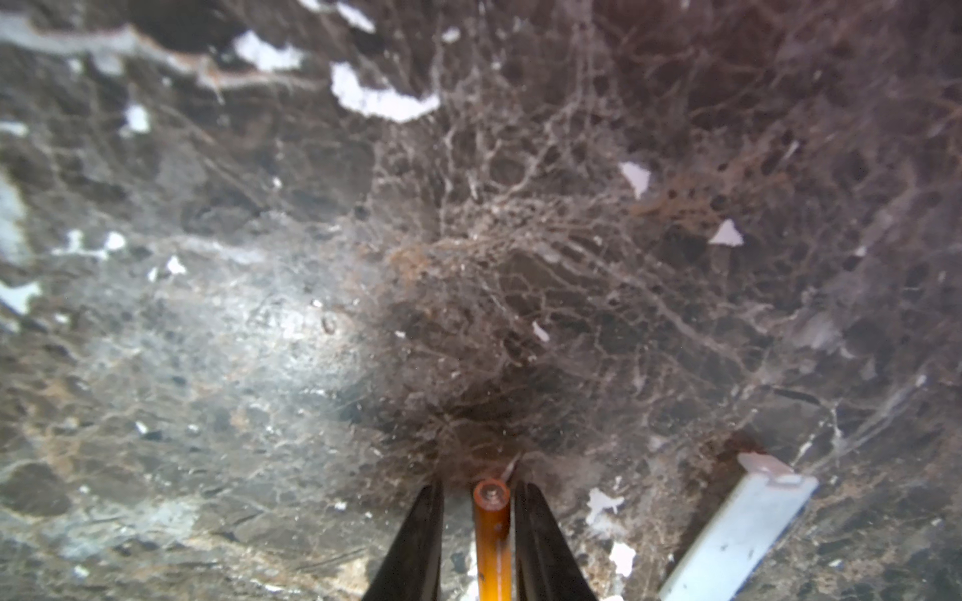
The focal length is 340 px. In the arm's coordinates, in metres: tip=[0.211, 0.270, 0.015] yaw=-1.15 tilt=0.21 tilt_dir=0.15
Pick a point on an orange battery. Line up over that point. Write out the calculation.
Orange battery: at (491, 525)
Where the gripper would land: (473, 503)
Gap right in the picture ~ 0.005 m
Gap up in the picture ~ -0.003 m
Picture right, in the arm's axes = (cos(yaw), sin(yaw)) = (cos(-1.15), sin(-1.15)) = (0.408, -0.913)
Picture up, in the arm's axes = (-sin(yaw), cos(yaw)) = (0.913, 0.408)
Move = gap right * picture right + gap up * picture up = 0.005 * (0.408, -0.913) + (-0.003) * (0.913, 0.408) = (-0.001, -0.006) m
New position = tip + move = (0.211, 0.270) + (-0.001, -0.006) = (0.210, 0.264) m
Distance to move = sqrt((-0.001)**2 + (-0.006)**2) = 0.006 m
Lined up before moving (within 0.02 m)? 0.006 < 0.02, so yes
